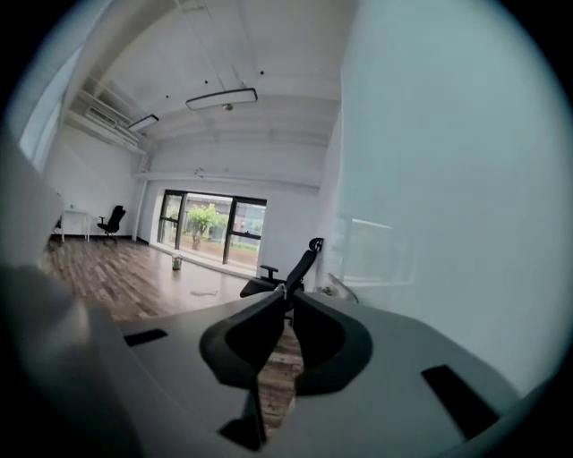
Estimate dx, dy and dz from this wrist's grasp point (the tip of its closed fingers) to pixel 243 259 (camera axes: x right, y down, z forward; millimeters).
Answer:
(-1054, 775, 3101)

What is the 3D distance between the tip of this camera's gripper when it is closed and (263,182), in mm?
2759

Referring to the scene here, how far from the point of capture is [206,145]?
9.661 ft

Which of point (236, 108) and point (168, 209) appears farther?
point (168, 209)

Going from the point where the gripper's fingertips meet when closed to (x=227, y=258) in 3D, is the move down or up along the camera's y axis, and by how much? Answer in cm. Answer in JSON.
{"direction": "down", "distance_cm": 78.3}

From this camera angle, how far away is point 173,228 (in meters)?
3.444

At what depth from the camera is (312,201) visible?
2.713 metres

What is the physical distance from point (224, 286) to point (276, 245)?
130.1 cm

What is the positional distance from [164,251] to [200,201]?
6.071 ft

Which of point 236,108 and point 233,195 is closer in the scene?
point 236,108

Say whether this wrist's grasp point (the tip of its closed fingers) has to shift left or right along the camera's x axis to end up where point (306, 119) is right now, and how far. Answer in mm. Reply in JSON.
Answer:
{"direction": "right", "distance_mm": 398}

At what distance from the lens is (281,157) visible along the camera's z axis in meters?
2.700

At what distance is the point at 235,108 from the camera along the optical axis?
6.917 feet

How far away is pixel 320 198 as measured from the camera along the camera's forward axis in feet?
6.977

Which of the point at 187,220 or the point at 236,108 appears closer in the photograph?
the point at 236,108

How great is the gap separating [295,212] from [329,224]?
4.815 ft

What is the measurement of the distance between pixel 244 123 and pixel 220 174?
131.0 centimetres

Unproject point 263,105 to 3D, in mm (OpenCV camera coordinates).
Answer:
(-433, -2288, 2005)

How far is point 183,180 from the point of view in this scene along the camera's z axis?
331.1 cm

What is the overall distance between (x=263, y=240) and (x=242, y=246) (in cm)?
74.6

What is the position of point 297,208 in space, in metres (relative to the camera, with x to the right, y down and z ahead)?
(0.227, -0.367, 2.757)

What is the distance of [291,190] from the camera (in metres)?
2.794

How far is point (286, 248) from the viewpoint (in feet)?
9.058

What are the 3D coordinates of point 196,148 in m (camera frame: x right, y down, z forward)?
(-2.466, -2.129, 2.980)

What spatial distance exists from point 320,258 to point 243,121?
3182 millimetres
